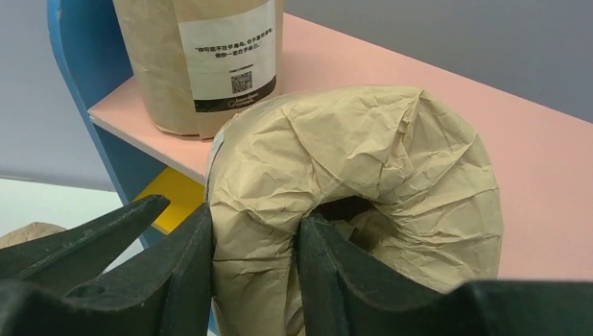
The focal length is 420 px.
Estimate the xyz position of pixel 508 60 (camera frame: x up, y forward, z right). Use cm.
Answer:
(11.8, 47.4, 23.3)

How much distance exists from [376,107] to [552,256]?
193 millimetres

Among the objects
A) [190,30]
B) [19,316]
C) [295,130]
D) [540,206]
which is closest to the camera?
[19,316]

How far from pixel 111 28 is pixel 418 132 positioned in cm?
25.3

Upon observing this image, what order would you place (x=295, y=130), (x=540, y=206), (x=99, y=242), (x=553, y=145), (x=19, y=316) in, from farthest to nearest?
(x=553, y=145) > (x=540, y=206) > (x=99, y=242) > (x=295, y=130) > (x=19, y=316)

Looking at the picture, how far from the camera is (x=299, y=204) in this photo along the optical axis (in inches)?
4.89

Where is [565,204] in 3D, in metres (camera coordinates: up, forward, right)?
(-0.023, 0.281, 0.173)

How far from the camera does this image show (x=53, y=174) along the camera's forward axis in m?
0.73

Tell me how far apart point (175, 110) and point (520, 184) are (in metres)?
0.24

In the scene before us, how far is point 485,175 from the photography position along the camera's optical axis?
0.14m

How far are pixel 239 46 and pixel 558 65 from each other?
40.1 centimetres

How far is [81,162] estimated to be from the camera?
2.268 feet

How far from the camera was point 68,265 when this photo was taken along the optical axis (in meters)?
0.17

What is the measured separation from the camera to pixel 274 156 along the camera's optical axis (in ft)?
0.42

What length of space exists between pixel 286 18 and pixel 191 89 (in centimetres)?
17.4

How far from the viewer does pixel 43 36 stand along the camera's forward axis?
48.8 cm

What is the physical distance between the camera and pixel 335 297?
75mm

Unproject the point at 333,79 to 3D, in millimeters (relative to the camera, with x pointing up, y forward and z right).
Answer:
(73, 344, 30)

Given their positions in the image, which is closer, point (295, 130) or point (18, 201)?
point (295, 130)

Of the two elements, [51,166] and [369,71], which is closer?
[369,71]

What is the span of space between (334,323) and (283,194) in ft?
0.18

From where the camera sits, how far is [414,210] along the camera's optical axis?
138 millimetres

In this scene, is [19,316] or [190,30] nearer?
[19,316]
